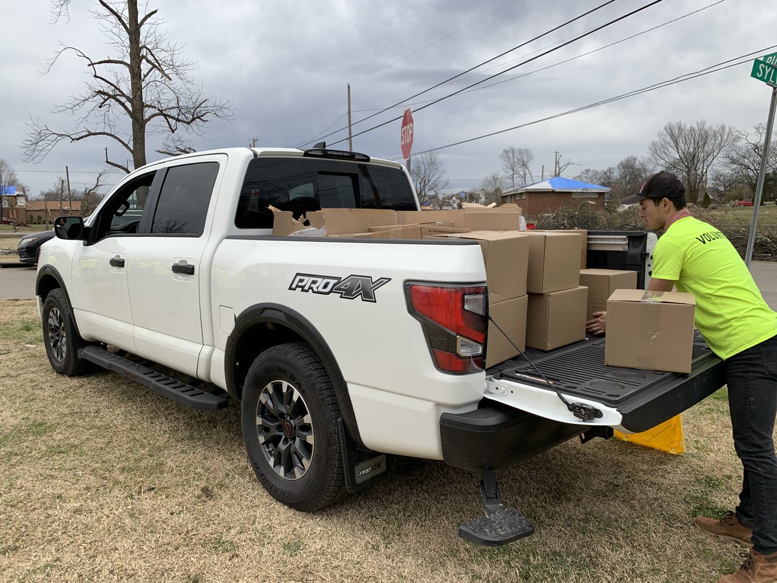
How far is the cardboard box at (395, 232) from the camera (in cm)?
309.0
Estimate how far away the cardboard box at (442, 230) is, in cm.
311.3
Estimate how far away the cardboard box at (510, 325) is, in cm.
274.6
